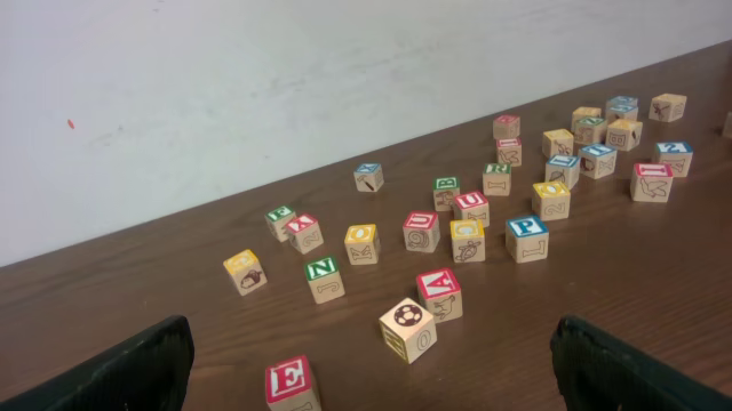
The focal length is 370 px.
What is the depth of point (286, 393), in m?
0.244
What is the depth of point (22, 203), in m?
0.526
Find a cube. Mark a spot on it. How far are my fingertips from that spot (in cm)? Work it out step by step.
Where the fingertips would meet: pixel (365, 336), depth: about 9.5 cm
Cube: pixel (407, 320), depth: about 27.7 cm
Forward = object depth - fingertip depth = 27.7 - 9.5 = 18.2 cm
Right of the fingertips: about 3.0 cm
Down from the fingertips: about 5.2 cm
Straight-line distance = sqrt(forward^2 + right^2 + down^2) = sqrt(18.2^2 + 3.0^2 + 5.2^2) = 19.2 cm
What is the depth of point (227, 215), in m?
0.548
